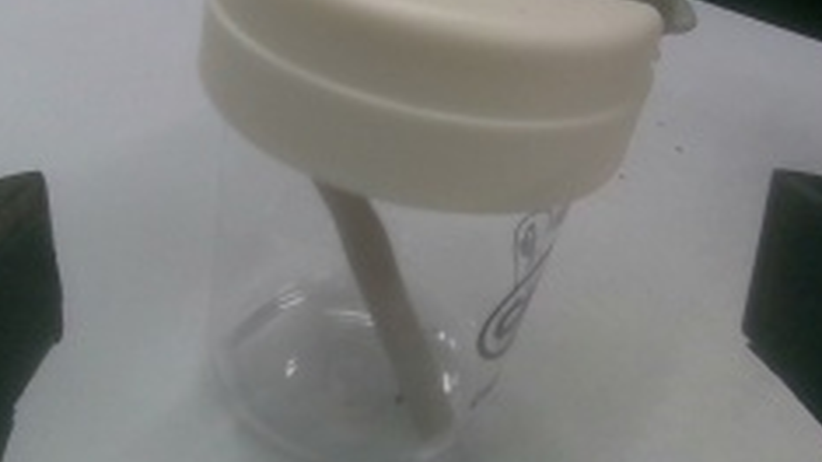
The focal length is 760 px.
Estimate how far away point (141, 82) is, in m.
0.31
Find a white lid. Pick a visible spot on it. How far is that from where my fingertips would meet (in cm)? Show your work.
Where the fingertips would meet: pixel (390, 205), depth: about 11.4 cm
White lid: pixel (435, 78), depth: about 10.7 cm
Forward = object depth - fingertip depth = 10.7 - 11.4 = -0.7 cm
Right of the fingertips: about 0.6 cm
Down from the fingertips: about -1.8 cm
Distance = sqrt(forward^2 + right^2 + down^2) = sqrt((-0.7)^2 + 0.6^2 + (-1.8)^2) = 2.0 cm
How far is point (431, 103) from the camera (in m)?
0.11
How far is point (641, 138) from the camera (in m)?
0.34
